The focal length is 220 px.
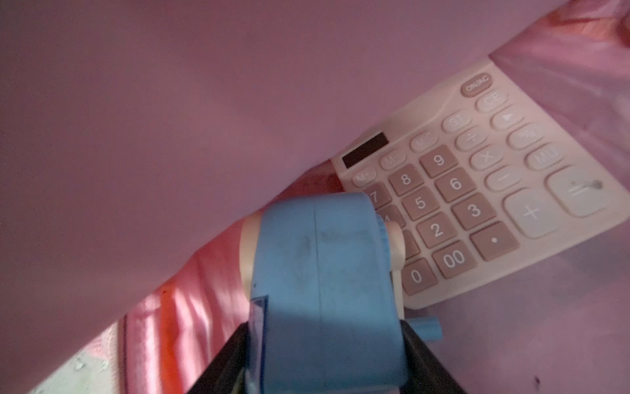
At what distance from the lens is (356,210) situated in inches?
4.33

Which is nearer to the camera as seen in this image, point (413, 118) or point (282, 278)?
point (282, 278)

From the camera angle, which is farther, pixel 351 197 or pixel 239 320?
pixel 239 320

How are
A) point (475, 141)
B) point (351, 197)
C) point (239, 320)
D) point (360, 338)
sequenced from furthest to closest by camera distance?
1. point (239, 320)
2. point (475, 141)
3. point (351, 197)
4. point (360, 338)

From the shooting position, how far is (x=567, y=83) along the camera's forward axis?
0.459ft

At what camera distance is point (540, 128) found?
12.5cm

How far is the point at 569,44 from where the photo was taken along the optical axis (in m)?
0.14

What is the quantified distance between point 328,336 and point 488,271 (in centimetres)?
9.3

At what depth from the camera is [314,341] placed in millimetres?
80

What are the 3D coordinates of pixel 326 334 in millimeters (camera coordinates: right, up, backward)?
(3, -44, -81)

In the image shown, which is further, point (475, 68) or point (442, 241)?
point (475, 68)

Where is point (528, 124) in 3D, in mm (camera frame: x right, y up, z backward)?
(122, 44, -128)

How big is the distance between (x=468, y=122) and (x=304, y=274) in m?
0.14

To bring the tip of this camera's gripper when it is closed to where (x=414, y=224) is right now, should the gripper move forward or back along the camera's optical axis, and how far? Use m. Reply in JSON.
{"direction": "forward", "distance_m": 0.039}

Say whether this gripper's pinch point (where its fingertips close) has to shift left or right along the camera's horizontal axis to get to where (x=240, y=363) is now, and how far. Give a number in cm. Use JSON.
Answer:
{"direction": "left", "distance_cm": 2.9}

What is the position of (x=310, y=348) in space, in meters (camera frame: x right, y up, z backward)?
(-0.003, -0.048, -0.079)

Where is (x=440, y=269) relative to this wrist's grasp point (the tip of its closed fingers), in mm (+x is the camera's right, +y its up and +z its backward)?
(68, 17, -28)

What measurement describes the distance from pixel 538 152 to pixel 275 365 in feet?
0.53

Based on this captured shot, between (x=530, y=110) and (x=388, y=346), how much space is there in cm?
15.0

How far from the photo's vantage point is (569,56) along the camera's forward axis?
140 millimetres

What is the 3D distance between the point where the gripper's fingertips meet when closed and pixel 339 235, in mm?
39

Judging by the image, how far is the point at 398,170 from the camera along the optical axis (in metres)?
0.15

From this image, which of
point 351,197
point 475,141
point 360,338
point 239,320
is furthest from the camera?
point 239,320

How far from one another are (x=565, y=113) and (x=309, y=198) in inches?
6.72

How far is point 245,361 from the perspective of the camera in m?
0.09

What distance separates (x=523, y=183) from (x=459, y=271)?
5.6 centimetres

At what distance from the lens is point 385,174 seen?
149 mm
